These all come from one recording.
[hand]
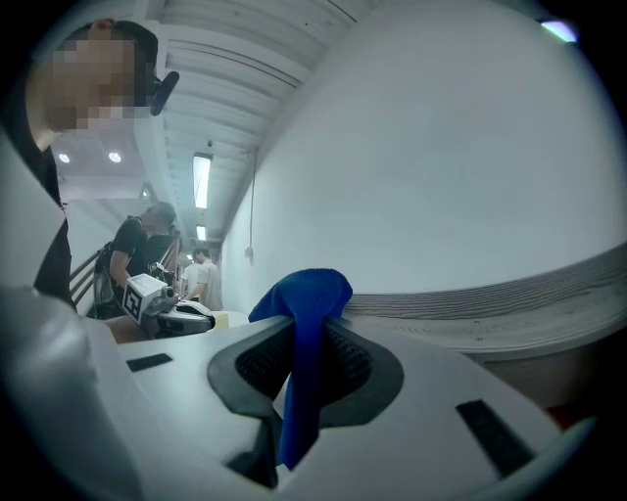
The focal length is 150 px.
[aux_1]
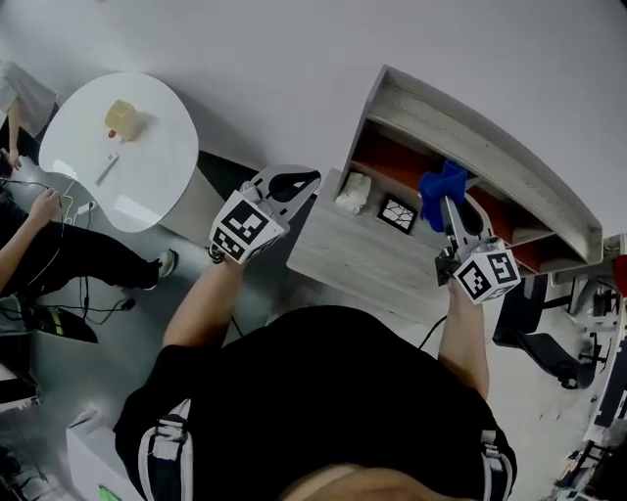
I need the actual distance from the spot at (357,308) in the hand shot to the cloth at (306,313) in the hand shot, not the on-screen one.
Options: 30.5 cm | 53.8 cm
30.5 cm
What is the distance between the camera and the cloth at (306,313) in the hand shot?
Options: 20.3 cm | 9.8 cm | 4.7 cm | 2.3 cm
9.8 cm
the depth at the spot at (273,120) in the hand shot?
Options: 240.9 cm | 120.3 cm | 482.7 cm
120.3 cm
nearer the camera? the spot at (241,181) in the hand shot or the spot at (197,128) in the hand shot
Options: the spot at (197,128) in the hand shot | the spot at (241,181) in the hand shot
the spot at (197,128) in the hand shot
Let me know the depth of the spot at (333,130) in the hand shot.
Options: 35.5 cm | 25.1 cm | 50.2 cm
50.2 cm
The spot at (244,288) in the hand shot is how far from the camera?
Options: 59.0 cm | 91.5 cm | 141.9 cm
141.9 cm
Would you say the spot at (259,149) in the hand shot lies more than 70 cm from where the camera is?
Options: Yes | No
Yes
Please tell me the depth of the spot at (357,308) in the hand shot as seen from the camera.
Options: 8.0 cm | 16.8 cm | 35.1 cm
35.1 cm
